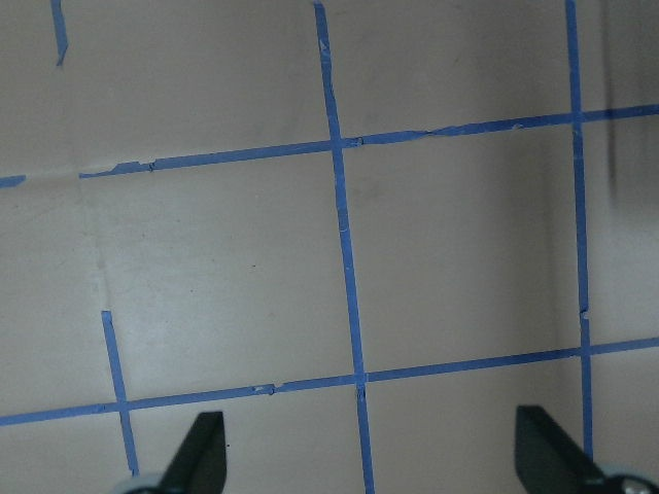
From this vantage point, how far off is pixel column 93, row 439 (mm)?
about 499 mm
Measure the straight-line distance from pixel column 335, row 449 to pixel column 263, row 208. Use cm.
about 26.5 cm
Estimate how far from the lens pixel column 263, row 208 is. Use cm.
about 47.2 cm
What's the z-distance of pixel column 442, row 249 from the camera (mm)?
about 483 mm
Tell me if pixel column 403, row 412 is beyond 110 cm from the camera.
no
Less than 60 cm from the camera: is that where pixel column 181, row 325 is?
yes
